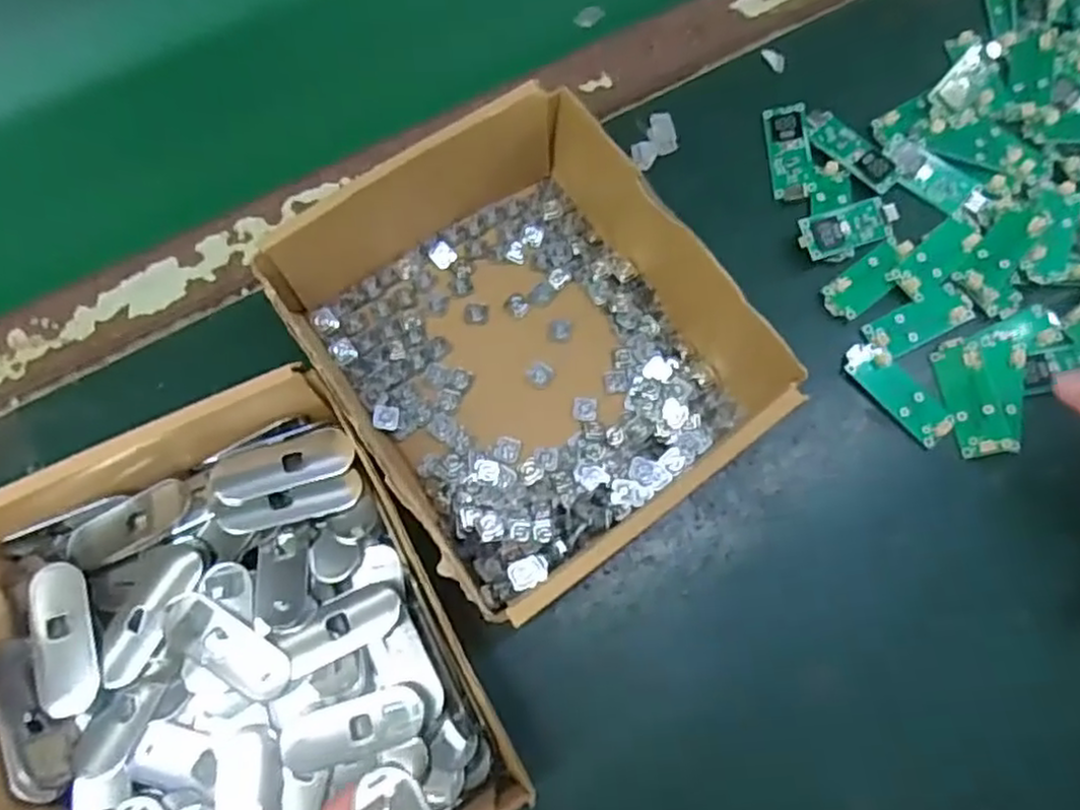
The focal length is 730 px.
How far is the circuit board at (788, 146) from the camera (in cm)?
34.9
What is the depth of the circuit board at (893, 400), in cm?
31.6
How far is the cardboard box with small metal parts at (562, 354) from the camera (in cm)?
29.2
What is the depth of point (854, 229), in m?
0.33
